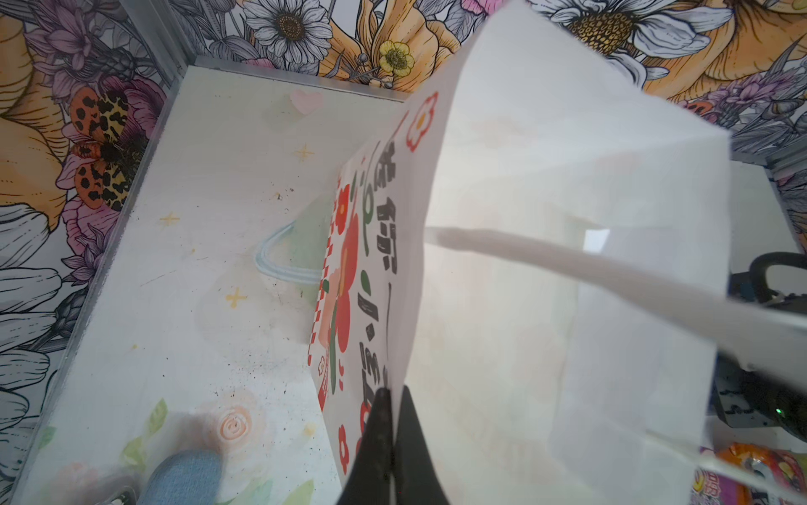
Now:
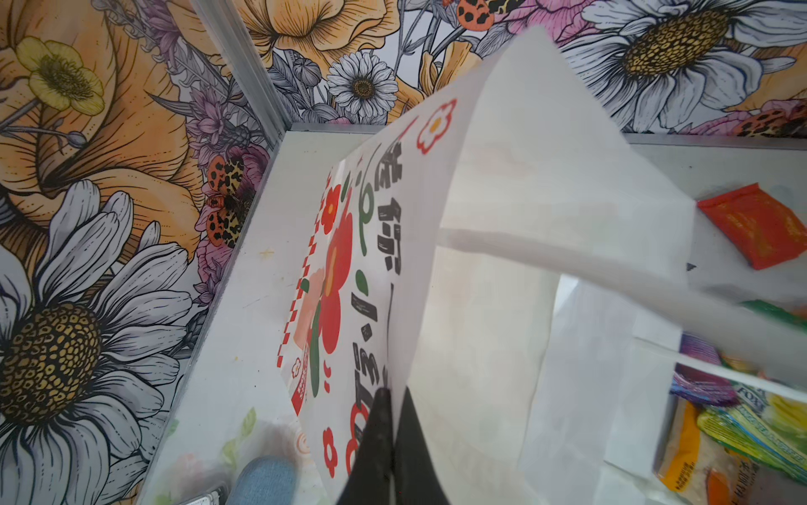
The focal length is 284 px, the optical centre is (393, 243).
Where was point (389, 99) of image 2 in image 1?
[322, 45]
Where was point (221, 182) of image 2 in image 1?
[94, 123]
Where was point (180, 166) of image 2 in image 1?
[21, 96]
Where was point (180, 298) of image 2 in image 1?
[42, 277]
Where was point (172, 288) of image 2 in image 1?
[27, 264]
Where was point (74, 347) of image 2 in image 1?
out of view
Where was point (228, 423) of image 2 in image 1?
[129, 421]
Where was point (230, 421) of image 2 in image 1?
[132, 418]
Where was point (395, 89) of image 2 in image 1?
[329, 35]
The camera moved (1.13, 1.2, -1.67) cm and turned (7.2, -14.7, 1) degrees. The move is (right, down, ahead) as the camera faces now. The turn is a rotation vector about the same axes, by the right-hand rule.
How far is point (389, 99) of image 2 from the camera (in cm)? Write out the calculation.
Match in image 1: (322, 45)
Lens distortion: small, but non-square pixels can throw off triangulation
Depth by eye ≈ 52.2 cm
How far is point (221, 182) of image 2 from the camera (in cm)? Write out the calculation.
Match in image 1: (94, 123)
Lens distortion: small, but non-square pixels can throw off triangulation
Depth by eye ≈ 47.2 cm
